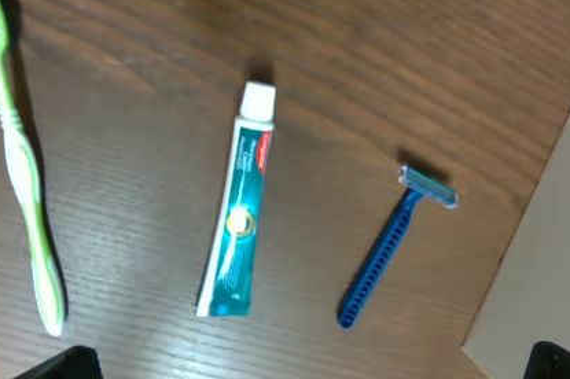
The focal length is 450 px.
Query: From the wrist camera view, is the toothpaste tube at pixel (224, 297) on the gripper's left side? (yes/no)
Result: yes
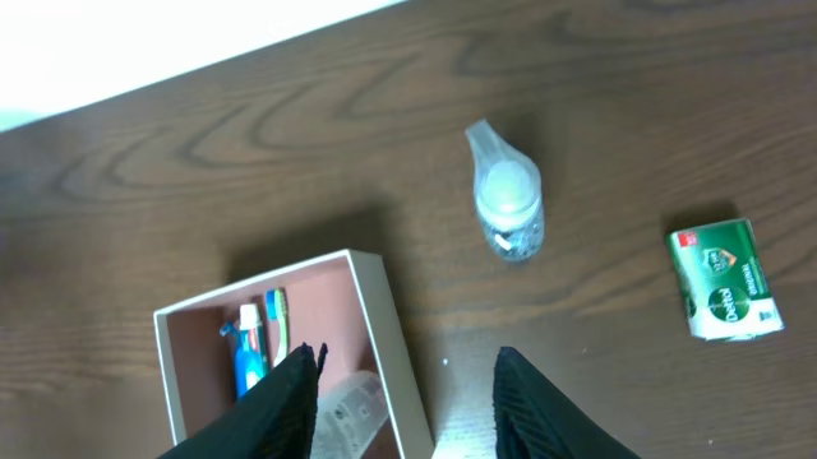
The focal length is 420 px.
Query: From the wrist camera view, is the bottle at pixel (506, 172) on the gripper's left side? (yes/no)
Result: no
